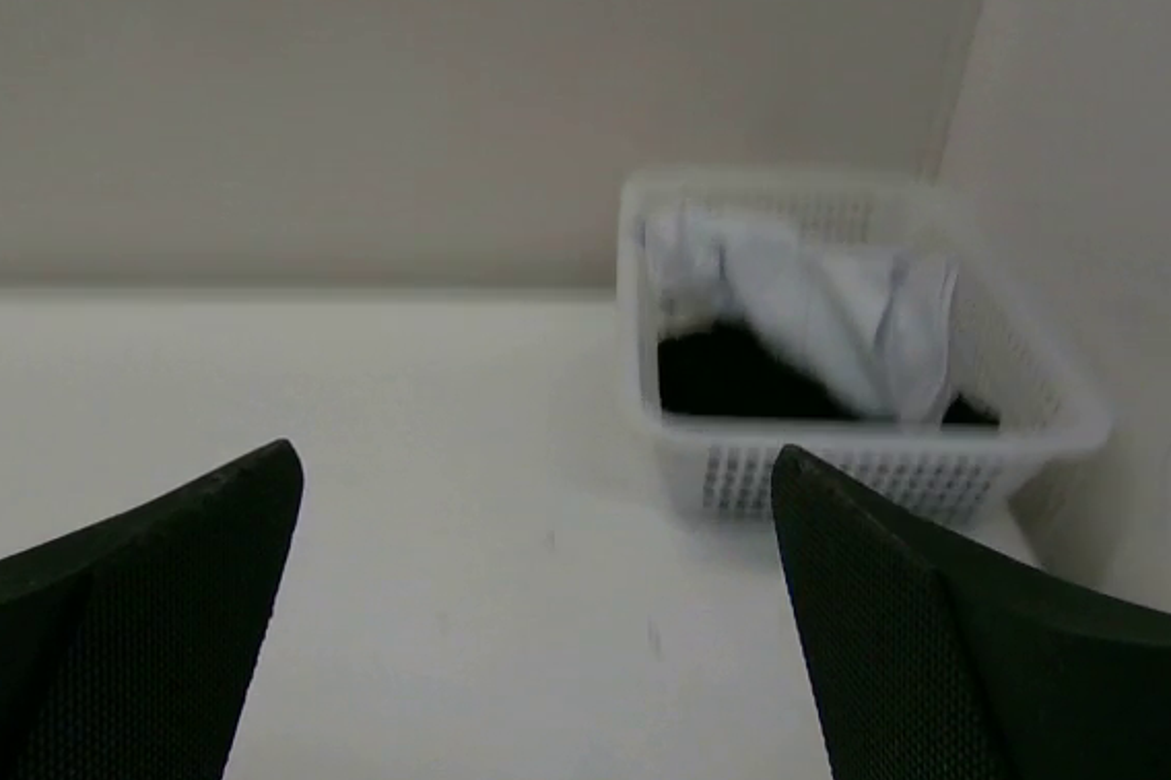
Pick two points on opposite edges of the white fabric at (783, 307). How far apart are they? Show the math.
Physical size ~ 21.7 cm
Endpoints: (651, 276), (946, 346)
Apparent size = sqrt((946 - 651)**2 + (346 - 276)**2) = 303 px
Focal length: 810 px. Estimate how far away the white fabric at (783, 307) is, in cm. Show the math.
Depth = focal length * physical size / apparent size = 810 * 21.7 / 303 = 58.0 cm
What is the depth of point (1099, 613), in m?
0.07
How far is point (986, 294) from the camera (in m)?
0.56
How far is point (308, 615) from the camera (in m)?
0.47
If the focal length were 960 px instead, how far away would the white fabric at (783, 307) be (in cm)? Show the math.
Depth = focal length * physical size / apparent size = 960 * 21.7 / 303 = 68.8 cm
